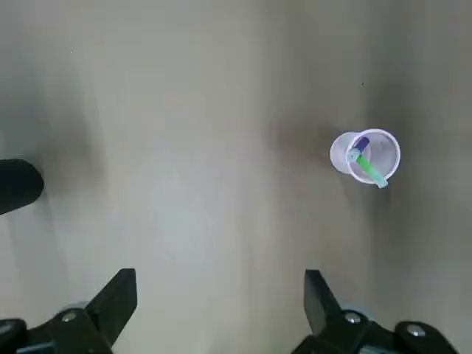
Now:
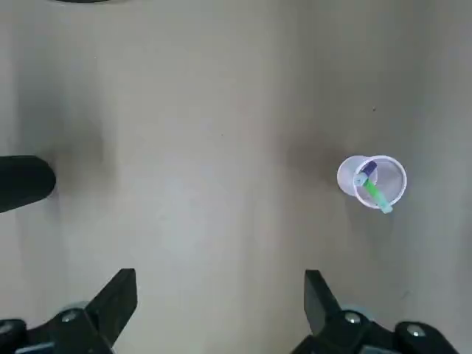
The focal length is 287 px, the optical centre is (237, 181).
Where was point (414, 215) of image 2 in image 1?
[412, 189]
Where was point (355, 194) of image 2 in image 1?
[349, 171]
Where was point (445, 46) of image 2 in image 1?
[431, 12]
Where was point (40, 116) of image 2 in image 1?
[20, 118]
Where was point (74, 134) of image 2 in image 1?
[58, 134]
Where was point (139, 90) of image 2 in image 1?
[120, 83]
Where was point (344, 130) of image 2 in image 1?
[334, 107]
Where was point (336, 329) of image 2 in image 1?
on the gripper
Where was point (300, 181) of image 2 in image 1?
[293, 163]
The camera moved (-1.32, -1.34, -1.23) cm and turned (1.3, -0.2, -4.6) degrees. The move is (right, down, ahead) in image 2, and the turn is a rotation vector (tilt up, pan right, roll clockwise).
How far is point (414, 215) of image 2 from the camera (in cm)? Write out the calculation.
Match in image 1: (412, 189)
Lens distortion: small
Corrected for the turn = (412, 189) rotated by (-1.3, 0.2, 4.6) degrees = (412, 210)
Parallax in y = 210 - 215 = -5 px, too small to triangulate
Depth by eye ≈ 58.6 cm
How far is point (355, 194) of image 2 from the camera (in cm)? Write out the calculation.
Match in image 1: (349, 171)
Lens distortion: small
Corrected for the turn = (349, 171) rotated by (-1.3, 0.2, 4.6) degrees = (350, 187)
Parallax in y = 187 - 194 = -7 px, too small to triangulate
Depth by eye ≈ 48.7 cm
